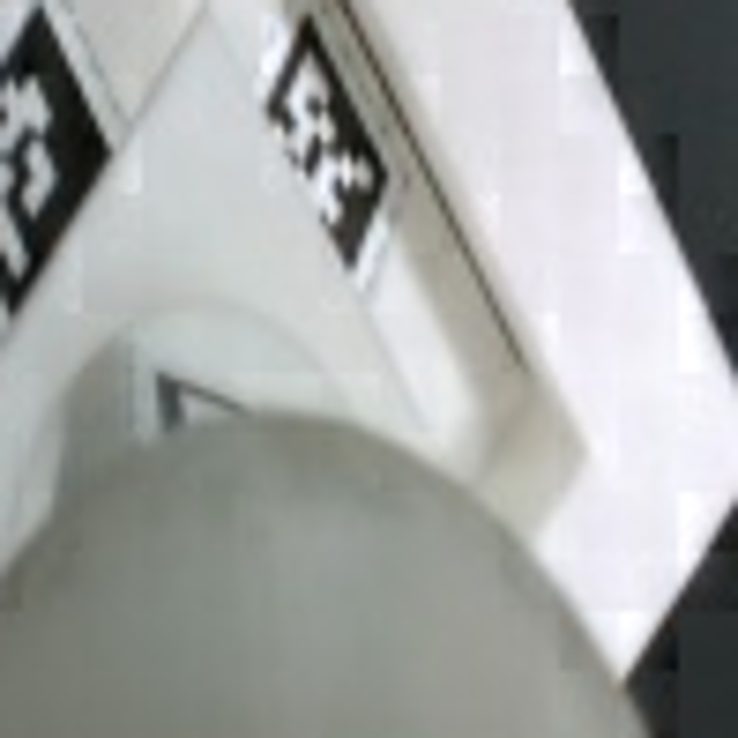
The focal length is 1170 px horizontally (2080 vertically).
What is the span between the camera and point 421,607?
0.074m

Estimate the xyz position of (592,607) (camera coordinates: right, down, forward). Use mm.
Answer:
(34, 20, 185)

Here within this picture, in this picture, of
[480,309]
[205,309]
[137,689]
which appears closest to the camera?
[137,689]

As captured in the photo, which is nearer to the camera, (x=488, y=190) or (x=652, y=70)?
(x=488, y=190)

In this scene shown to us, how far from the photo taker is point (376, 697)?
0.071 metres

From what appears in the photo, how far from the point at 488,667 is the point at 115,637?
0.075 feet

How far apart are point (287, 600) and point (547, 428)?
119 millimetres

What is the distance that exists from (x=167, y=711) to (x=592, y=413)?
12.0 cm

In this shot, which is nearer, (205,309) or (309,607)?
(309,607)

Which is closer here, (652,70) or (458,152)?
(458,152)

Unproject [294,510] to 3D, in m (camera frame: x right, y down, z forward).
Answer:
(-0.005, 0.005, 0.076)

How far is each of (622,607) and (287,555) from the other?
121 millimetres

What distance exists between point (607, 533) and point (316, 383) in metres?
0.065

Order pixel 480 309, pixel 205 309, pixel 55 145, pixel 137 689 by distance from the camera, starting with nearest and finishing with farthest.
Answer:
pixel 137 689 < pixel 205 309 < pixel 55 145 < pixel 480 309

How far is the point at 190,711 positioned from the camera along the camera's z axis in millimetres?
70

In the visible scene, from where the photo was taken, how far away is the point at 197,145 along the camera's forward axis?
0.129 metres

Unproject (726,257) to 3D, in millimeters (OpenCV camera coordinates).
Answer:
(61, -11, 215)

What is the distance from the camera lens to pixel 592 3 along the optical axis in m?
0.203

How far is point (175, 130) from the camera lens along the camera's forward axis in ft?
0.422

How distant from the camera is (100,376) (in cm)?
12.8

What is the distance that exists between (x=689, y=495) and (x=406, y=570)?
12.0 centimetres

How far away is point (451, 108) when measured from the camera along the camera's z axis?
16.8cm

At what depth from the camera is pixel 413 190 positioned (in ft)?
0.617
